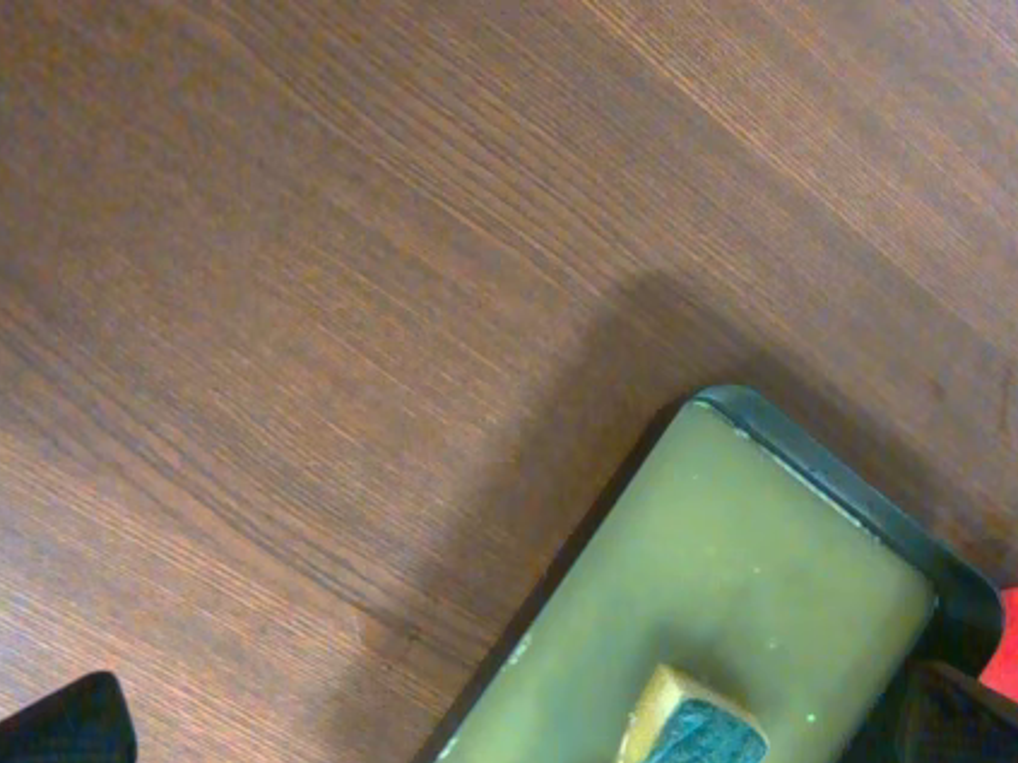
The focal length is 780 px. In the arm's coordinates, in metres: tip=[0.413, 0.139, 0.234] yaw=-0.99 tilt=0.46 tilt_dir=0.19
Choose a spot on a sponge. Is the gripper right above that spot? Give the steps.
Sponge: at (694, 742)
Spot straight below the gripper: (414, 497)
Offset right in the picture ≈ 0.117 m
Offset up in the picture ≈ -0.104 m
Picture right, in the arm's axes = (cos(yaw), sin(yaw)) = (cos(-0.99), sin(-0.99)) = (0.549, -0.836)
Picture up, in the arm's axes = (-sin(yaw), cos(yaw)) = (0.836, 0.549)
Move = offset right * picture right + offset up * picture up = 0.117 * (0.549, -0.836) + (-0.104) * (0.836, 0.549) = (-0.023, -0.155) m
Target = tip + move = (0.413, 0.139) + (-0.023, -0.155) = (0.390, -0.016) m
Length of the move = sqrt((-0.023)^2 + (-0.155)^2) = 0.157 m
Lined up (within 0.02 m)? 0.157 >= 0.02, so no
